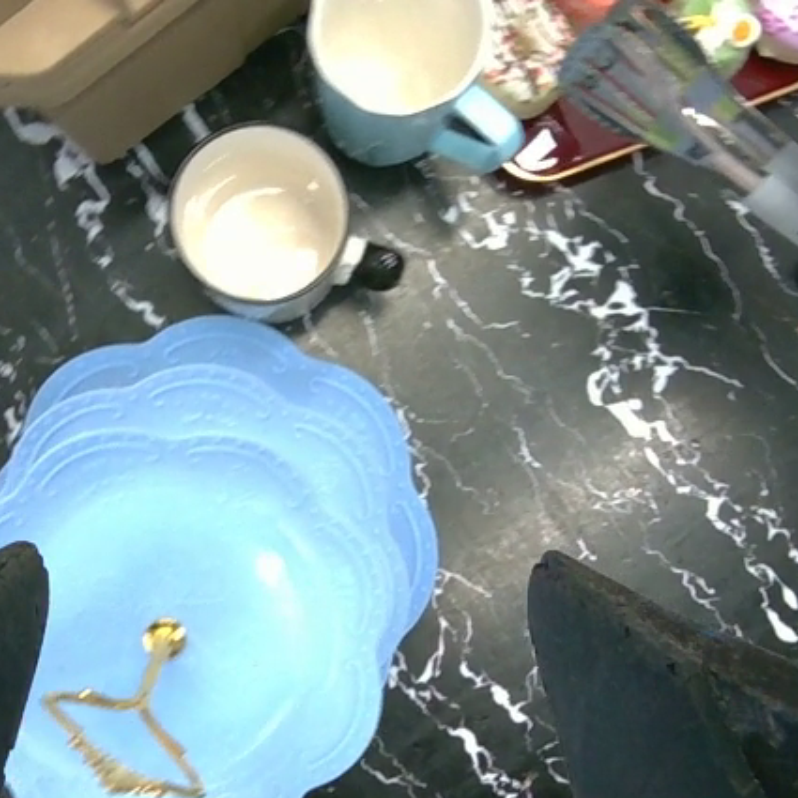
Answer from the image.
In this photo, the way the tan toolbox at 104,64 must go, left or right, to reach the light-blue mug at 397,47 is right.
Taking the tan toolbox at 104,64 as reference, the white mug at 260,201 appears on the right side in the photo.
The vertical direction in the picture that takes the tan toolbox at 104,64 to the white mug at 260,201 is down.
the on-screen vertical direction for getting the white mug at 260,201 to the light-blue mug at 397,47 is up
